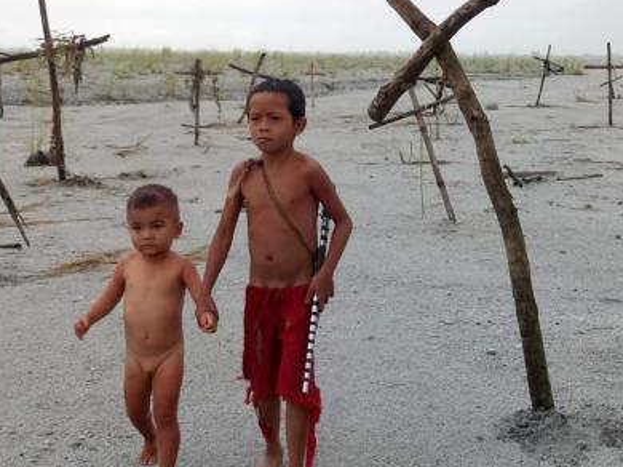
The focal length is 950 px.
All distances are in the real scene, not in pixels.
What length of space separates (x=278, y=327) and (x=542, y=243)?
17.0 ft

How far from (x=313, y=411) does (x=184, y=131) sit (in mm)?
15800

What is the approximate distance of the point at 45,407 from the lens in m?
5.00

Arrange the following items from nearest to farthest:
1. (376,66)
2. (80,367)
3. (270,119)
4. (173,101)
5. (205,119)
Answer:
(270,119), (80,367), (205,119), (173,101), (376,66)

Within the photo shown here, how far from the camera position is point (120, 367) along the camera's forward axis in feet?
18.1

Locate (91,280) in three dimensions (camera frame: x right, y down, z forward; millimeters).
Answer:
(-1591, 335, 7446)

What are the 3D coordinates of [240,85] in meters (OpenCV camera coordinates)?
(-2.43, -5.24, 34.02)

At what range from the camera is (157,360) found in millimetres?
3863

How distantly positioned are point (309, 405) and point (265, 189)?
2.80ft

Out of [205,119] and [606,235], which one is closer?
[606,235]

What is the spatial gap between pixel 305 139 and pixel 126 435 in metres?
12.6

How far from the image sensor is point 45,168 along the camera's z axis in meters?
14.0

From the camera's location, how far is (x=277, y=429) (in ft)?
13.4

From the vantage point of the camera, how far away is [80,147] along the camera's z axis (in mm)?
16643

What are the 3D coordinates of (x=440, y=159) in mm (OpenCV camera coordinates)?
(1914, -1107, 13969)

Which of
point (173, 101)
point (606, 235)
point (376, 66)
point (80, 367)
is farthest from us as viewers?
point (376, 66)

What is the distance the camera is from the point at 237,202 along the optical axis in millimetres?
3896

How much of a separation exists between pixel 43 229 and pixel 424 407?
569cm

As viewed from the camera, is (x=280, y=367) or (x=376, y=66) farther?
(x=376, y=66)

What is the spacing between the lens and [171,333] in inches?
151

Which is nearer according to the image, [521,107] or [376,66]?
[521,107]

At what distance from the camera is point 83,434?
4.63m

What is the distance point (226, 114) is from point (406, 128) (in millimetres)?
6312
